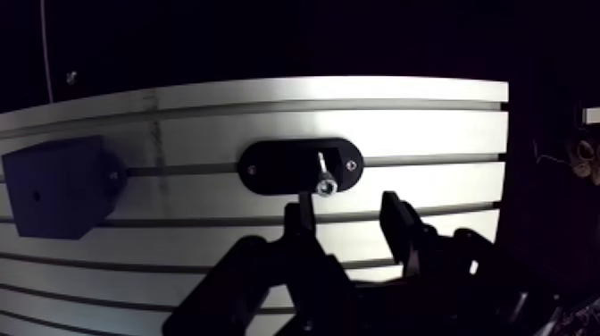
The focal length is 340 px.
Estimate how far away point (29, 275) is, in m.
0.324
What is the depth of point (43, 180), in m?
0.222
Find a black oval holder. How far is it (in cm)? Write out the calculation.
Pixel: (277, 166)
Opposite edges: (236, 166), (364, 166)
Size in pixels = 364 - 236 = 128 px
Physical size ≈ 10.6 cm
Depth = focal length * physical size / size in pixels = 340 * 10.6 / 128 = 28.2 cm
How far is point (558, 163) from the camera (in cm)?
127.8
